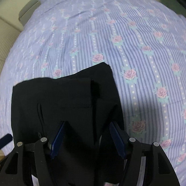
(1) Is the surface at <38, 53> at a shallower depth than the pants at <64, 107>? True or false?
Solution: false
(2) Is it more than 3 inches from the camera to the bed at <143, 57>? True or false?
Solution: true
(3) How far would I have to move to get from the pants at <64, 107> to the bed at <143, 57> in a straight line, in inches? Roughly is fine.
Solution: about 6 inches
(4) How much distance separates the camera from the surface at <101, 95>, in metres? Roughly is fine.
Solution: about 0.13 metres
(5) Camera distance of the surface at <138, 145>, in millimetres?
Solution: about 62 millimetres
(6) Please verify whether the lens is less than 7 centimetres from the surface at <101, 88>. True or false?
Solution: false
